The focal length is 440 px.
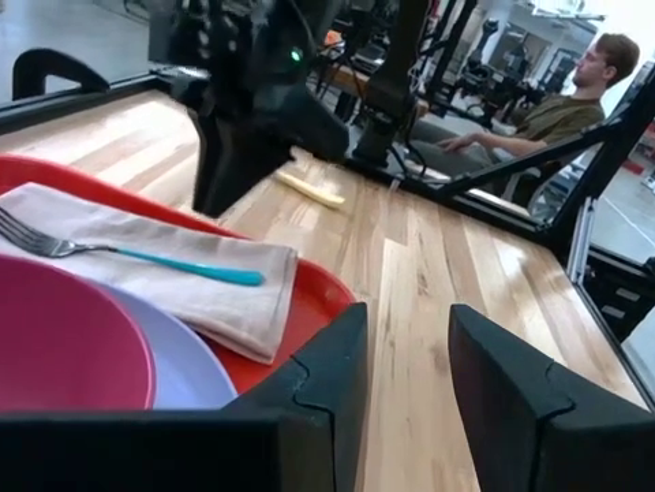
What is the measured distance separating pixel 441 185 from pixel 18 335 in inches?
26.37

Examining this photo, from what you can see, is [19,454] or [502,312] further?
[502,312]

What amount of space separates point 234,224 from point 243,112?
0.177 m

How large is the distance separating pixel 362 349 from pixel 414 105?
0.674 m

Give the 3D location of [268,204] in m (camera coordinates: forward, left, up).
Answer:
(0.549, 0.071, 0.050)

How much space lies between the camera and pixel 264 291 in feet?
1.246

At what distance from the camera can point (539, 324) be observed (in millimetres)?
521

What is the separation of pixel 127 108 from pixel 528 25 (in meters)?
4.182

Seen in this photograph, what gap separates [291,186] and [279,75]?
0.956 ft

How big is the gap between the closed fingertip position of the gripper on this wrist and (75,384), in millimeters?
181

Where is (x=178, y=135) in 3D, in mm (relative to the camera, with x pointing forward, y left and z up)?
(624, 201, 149)

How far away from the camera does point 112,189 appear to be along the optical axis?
423 mm

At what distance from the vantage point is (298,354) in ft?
0.254

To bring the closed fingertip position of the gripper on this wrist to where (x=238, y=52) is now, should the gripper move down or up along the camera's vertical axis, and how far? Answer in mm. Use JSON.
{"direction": "up", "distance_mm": 150}

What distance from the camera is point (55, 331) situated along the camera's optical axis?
0.220m

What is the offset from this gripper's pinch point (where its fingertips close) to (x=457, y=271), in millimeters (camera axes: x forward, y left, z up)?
(463, -151, -14)

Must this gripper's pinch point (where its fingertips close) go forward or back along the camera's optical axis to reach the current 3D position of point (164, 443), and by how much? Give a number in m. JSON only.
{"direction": "back", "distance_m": 0.072}

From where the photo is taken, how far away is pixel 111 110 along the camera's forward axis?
2.040ft

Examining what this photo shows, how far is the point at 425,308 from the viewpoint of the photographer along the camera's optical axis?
1.543ft

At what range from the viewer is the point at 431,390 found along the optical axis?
364mm

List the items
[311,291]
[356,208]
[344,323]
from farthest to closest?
[356,208], [311,291], [344,323]

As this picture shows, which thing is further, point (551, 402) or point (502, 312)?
point (502, 312)

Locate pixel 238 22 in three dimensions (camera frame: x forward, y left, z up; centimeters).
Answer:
(30.5, 5.9, 15.0)

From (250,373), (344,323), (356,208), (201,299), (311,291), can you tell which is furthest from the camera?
(356,208)

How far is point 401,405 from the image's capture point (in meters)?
0.339

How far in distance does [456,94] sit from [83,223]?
6.228ft

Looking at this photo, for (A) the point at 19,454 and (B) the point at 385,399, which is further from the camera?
(B) the point at 385,399
